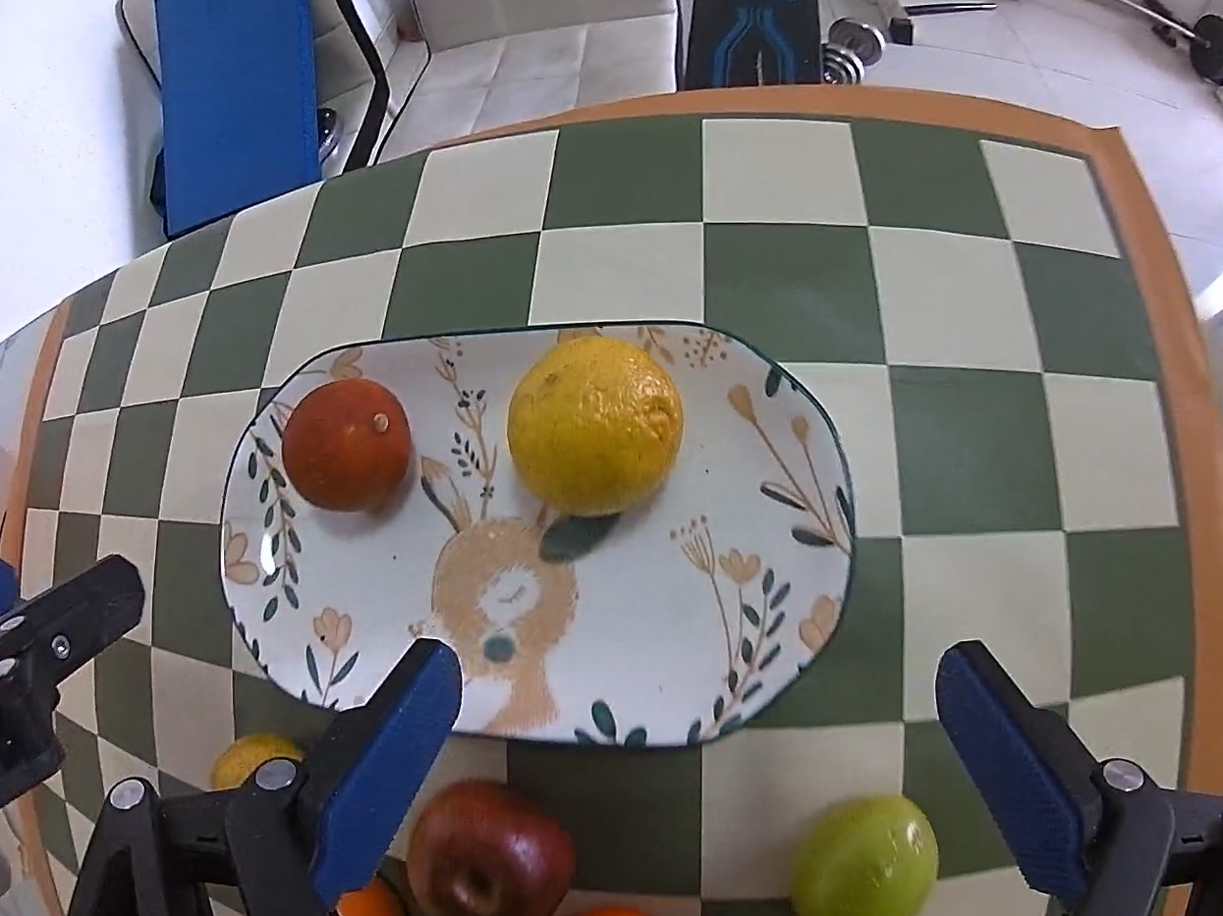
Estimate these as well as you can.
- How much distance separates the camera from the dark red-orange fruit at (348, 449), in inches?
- Around 7.8 in
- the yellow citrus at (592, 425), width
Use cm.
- Around 5.9 cm
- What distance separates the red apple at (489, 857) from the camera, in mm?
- Around 164 mm
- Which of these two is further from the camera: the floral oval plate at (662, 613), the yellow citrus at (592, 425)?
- The floral oval plate
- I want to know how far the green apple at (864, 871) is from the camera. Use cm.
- Around 16.7 cm
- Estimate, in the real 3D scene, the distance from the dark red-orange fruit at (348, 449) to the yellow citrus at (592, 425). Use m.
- Around 0.097 m
